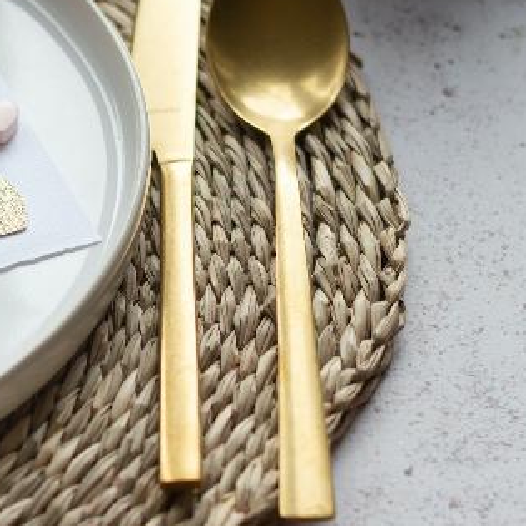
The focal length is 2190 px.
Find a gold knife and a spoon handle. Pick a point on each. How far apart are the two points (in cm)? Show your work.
Gold knife: pixel (173, 162), depth ≈ 74.6 cm
Spoon handle: pixel (297, 360), depth ≈ 69.4 cm
Gap in the image plane ≈ 7.5 cm
Depth gap = 74.6 - 69.4 = 5.2 cm
Straight-line distance = √(gap in the image plane² + depth gap²) = √(7.5² + 5.2²) = 9.1 cm
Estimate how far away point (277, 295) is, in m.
0.716
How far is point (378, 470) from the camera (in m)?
0.699
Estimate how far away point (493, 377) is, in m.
0.724
